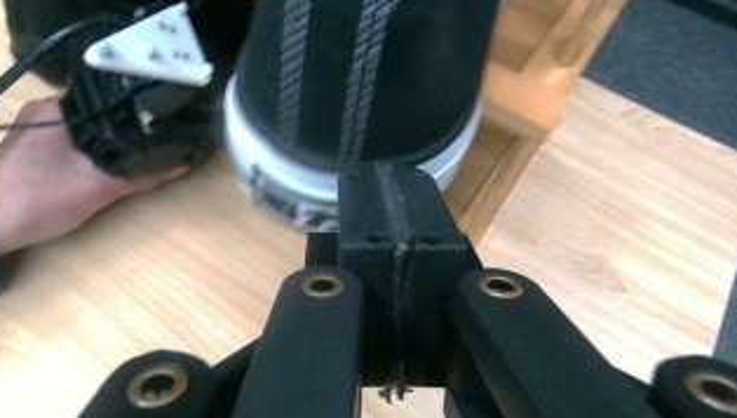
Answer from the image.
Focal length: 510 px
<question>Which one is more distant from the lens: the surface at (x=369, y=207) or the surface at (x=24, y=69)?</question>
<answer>Farther: the surface at (x=24, y=69)</answer>
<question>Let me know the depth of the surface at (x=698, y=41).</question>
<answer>152.6cm.</answer>
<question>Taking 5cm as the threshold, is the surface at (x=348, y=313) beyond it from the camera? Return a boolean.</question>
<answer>true</answer>
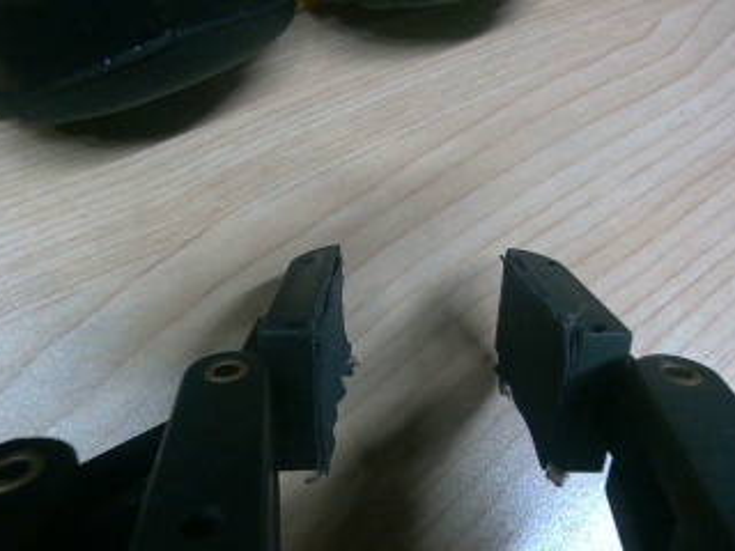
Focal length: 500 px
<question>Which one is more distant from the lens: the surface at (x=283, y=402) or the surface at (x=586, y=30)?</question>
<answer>Farther: the surface at (x=586, y=30)</answer>
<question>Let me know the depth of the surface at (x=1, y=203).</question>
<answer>11.8cm.</answer>
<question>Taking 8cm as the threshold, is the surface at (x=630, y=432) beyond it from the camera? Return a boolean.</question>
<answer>false</answer>
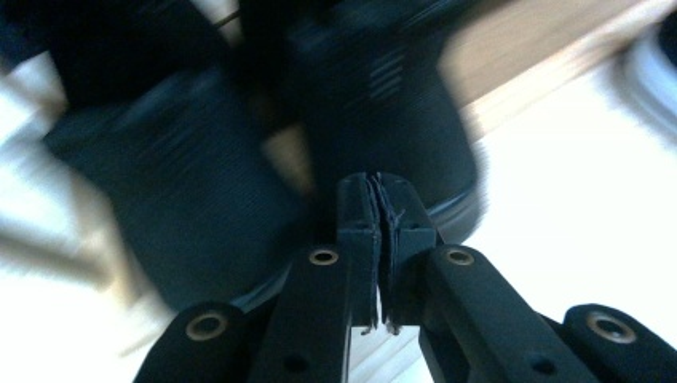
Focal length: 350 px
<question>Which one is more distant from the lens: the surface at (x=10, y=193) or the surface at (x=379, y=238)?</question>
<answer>Farther: the surface at (x=10, y=193)</answer>
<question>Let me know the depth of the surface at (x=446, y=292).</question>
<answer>6.5cm.</answer>
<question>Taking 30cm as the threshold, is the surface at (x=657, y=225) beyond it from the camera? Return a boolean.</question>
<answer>false</answer>
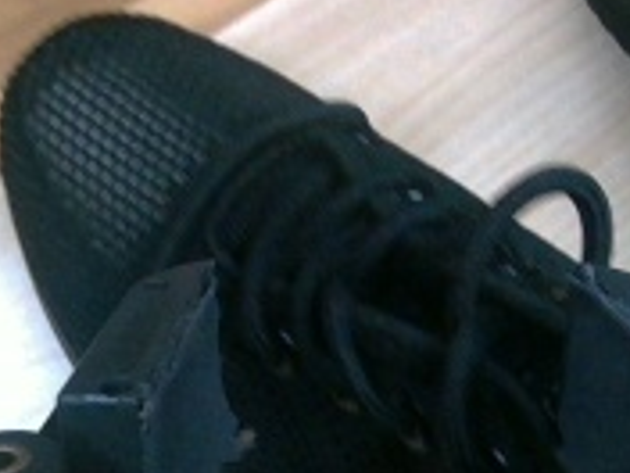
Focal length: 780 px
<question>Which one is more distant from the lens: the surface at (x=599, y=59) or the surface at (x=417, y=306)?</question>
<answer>Farther: the surface at (x=599, y=59)</answer>
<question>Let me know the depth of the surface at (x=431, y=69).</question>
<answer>26.0cm.</answer>
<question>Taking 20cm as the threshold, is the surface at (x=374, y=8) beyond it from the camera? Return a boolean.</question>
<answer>true</answer>
